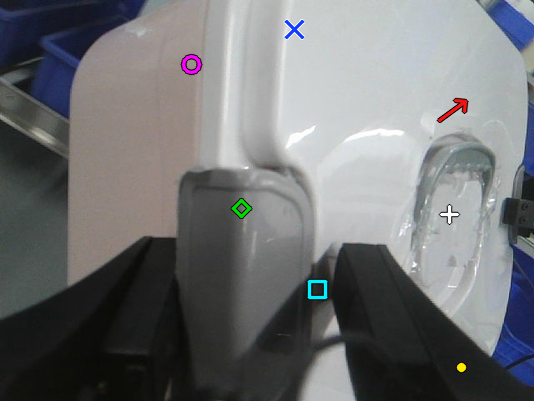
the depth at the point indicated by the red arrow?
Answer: The estimated depth of the point indicated by the red arrow from the camera is 18.6 cm.
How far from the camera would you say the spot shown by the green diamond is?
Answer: Along the camera's viewing axis, the spot shown by the green diamond is 9.1 cm out.
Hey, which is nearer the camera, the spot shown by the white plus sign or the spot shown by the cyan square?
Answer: In the depth comparison of the spot shown by the white plus sign and the spot shown by the cyan square, the closer one is the spot shown by the cyan square.
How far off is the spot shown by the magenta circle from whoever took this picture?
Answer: The range from the camera to the spot shown by the magenta circle is 11.3 cm.
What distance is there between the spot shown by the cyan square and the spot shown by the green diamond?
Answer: The direct distance between the spot shown by the cyan square and the spot shown by the green diamond works out to 3.9 cm.
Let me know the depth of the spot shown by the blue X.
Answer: From the lens, the spot shown by the blue X is about 10.6 cm away.
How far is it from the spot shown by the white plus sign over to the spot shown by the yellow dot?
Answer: The distance of the spot shown by the white plus sign from the spot shown by the yellow dot is about 13.5 cm.
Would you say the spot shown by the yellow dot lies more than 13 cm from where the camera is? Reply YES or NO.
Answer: NO
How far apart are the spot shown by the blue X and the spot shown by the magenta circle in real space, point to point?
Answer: The spot shown by the magenta circle lies at a distance from the spot shown by the blue X of about 2.9 cm.
